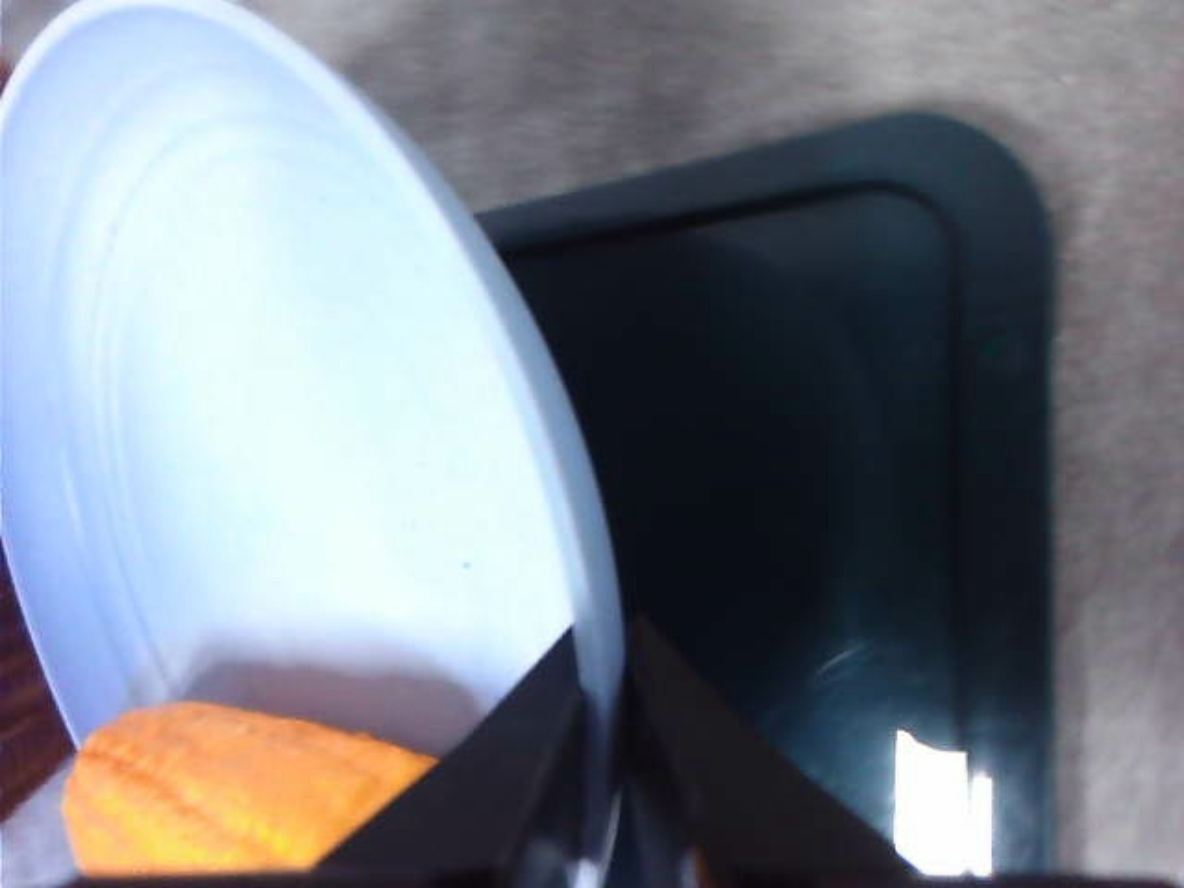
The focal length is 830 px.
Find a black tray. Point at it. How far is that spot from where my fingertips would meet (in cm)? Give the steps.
Where the fingertips would meet: at (613, 641), depth: about 12.3 cm
Black tray: at (796, 332), depth: about 14.8 cm
Forward = object depth - fingertip depth = 14.8 - 12.3 = 2.5 cm
Right of the fingertips: about 3.3 cm
Down from the fingertips: about -4.9 cm
Distance = sqrt(forward^2 + right^2 + down^2) = sqrt(2.5^2 + 3.3^2 + (-4.9)^2) = 6.4 cm
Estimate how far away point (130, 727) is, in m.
0.186
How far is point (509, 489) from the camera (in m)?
0.128
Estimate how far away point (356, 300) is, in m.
0.140
